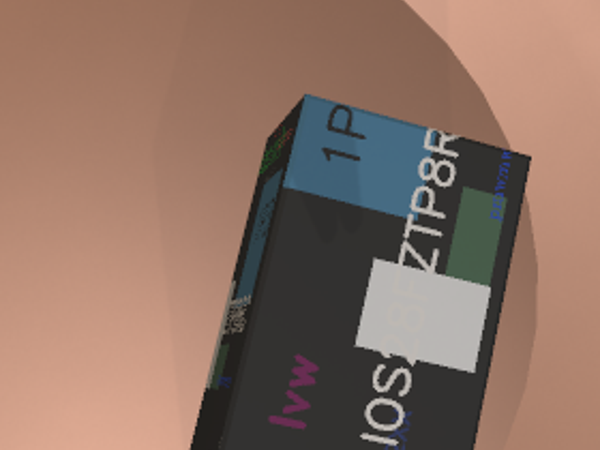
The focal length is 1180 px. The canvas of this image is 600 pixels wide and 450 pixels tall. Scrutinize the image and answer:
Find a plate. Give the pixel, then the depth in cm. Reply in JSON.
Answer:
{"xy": [103, 99], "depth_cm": 22.6}

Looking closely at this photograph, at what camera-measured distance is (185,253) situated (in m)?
0.226

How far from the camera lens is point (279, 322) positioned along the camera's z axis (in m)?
0.183

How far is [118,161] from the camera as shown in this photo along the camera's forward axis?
226mm

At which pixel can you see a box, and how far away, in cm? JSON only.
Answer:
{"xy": [358, 318], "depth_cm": 18.5}

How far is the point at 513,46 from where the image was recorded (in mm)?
238

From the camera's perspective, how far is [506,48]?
238 mm

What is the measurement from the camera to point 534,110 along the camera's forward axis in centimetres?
23.9

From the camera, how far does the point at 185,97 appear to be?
22.9cm

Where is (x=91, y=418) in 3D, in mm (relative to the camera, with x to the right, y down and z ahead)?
(-37, 35, 220)

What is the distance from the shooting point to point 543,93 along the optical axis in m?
0.238
